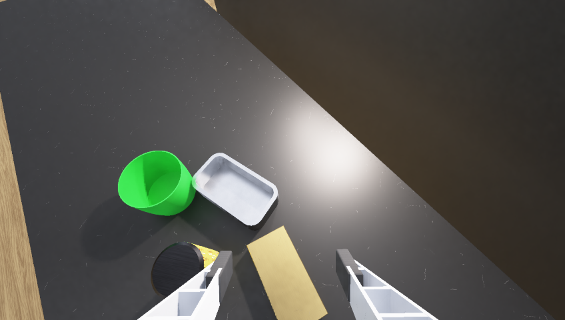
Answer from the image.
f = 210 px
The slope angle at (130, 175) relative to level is 89°.
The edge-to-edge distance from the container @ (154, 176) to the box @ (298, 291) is 5.7 inches.
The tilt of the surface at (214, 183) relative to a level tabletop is 0°.
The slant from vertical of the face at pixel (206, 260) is 1°.
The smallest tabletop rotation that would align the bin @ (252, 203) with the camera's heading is 56°.
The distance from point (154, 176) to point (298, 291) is 13.9 inches.
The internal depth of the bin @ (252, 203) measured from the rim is 1.7 inches.
